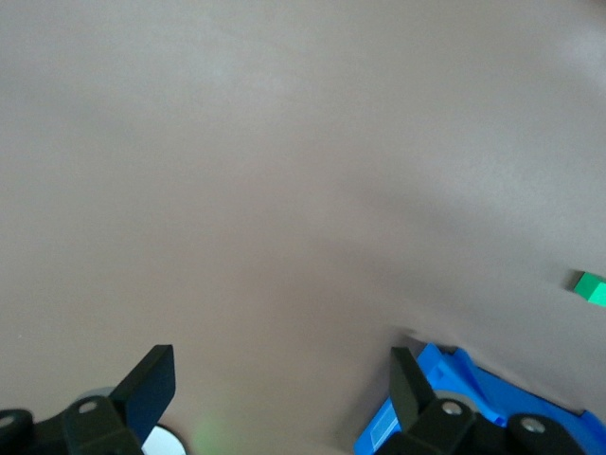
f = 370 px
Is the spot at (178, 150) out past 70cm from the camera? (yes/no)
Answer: no
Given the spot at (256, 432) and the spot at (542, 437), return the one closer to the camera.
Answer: the spot at (542, 437)
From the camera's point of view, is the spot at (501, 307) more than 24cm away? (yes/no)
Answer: yes
